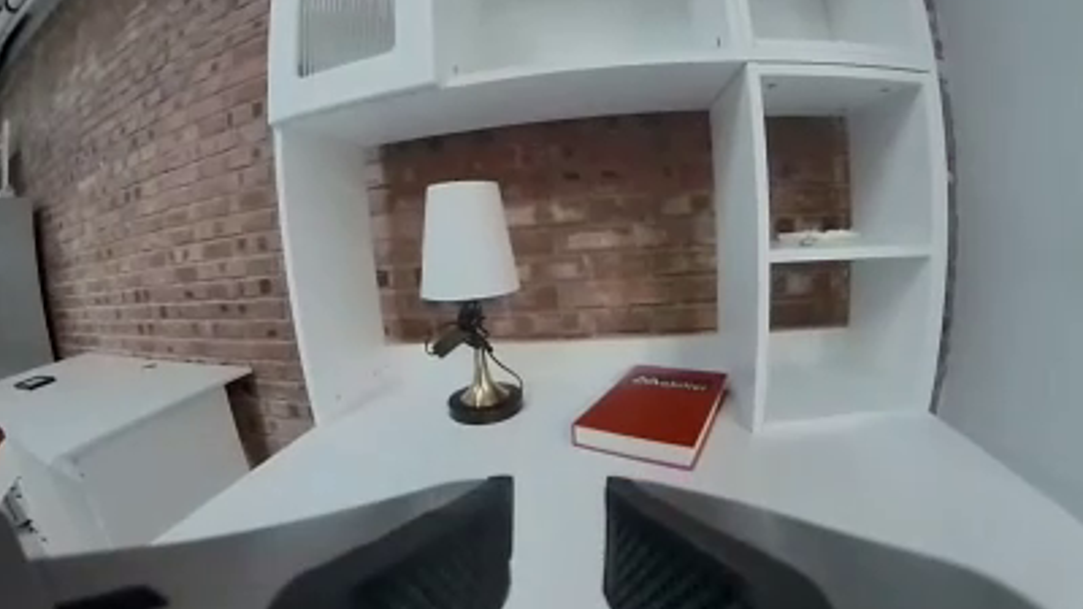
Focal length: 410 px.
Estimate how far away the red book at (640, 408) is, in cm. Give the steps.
Physical span ~ 17.3 cm
Opposite edges: (599, 400), (714, 423)
Apparent span = sqrt((714 - 599)**2 + (423 - 400)**2) = 117 px
Distance = focal length * physical span / apparent span = 410 * 17.3 / 117 = 60.6 cm
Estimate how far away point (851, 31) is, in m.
0.576
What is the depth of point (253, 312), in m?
0.996
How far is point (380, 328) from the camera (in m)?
0.850
